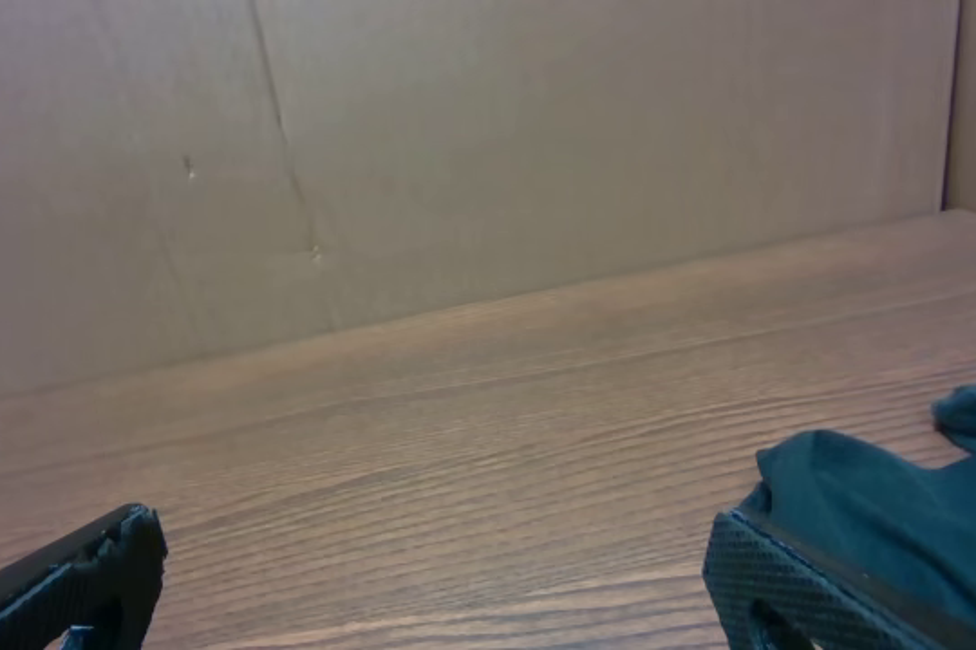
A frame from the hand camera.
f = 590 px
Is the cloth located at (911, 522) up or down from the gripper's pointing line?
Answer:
Down
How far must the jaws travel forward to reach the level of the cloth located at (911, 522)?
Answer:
About 0.128 m
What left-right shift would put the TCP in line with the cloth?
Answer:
0.211 m to the right
